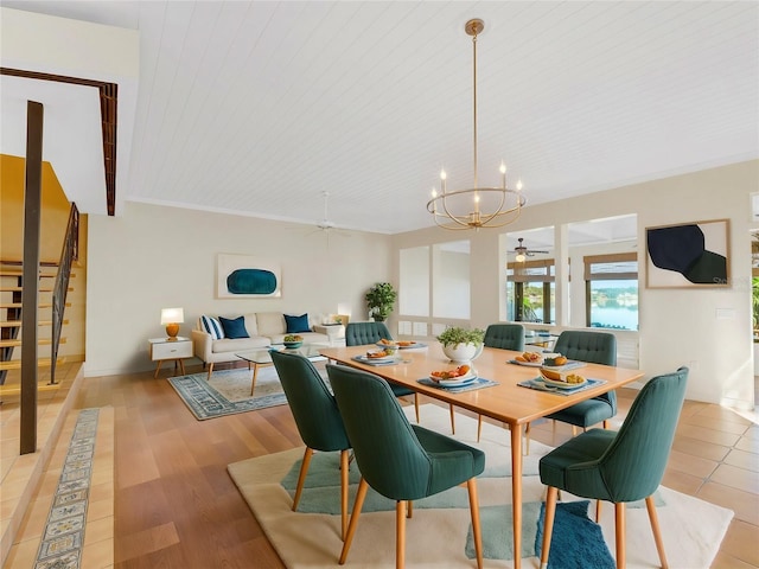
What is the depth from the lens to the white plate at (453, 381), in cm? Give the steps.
Edges: (430, 381), (477, 378)
Physical span across the view ≈ 22.6 cm
Span in the image = √((477 - 430)² + (381 - 378)²) = 47 px
Focal length ≈ 370 px
Distance from the camera = focal length · physical span / span in the image = 370 · 22.6 / 47 = 177.9 cm
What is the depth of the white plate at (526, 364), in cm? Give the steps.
Edges: (507, 362), (542, 364)
Physical span across the view ≈ 21.4 cm
Span in the image = √((542 - 507)² + (364 - 362)²) = 35 px
Distance from the camera = focal length · physical span / span in the image = 370 · 21.4 / 35 = 226.2 cm
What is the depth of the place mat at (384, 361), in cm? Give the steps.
Edges: (352, 359), (409, 361)
Physical span across the view ≈ 37.2 cm
Span in the image = √((409 - 352)² + (361 - 359)²) = 57 px
Distance from the camera = focal length · physical span / span in the image = 370 · 37.2 / 57 = 241.5 cm
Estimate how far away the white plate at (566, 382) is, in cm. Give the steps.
Edges: (544, 384), (587, 380)
Physical span across the view ≈ 20.1 cm
Span in the image = √((587 - 544)² + (384 - 380)²) = 43 px
Distance from the camera = focal length · physical span / span in the image = 370 · 20.1 / 43 = 173.0 cm
